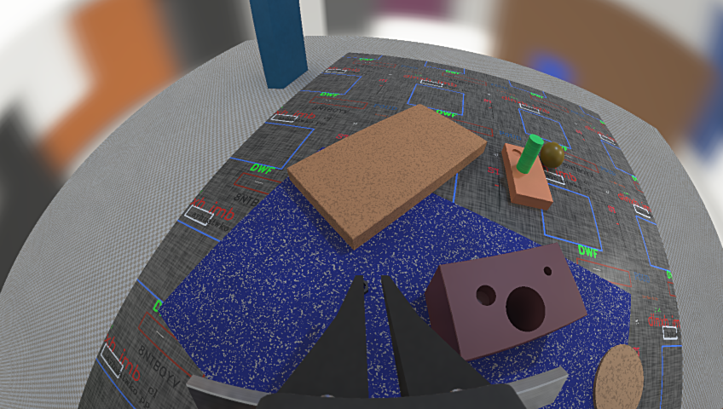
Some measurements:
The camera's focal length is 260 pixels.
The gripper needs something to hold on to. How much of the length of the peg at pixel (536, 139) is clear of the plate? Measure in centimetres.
5cm
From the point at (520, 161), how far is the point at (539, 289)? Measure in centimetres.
19cm
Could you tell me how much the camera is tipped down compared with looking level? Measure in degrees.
50°
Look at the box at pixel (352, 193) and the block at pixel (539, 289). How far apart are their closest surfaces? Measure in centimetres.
8cm
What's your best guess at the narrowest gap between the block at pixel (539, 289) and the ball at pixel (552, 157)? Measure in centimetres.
18cm
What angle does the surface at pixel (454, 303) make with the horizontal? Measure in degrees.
1°
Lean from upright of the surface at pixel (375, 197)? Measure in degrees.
90°
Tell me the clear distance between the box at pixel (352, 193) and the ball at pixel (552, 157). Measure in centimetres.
9cm
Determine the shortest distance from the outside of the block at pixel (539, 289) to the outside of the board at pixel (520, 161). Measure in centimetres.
9cm
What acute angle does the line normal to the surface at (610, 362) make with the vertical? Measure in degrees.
0°
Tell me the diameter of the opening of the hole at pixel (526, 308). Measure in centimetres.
3cm
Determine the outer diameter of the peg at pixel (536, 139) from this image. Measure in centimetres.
2cm
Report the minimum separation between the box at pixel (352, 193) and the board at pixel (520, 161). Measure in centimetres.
3cm
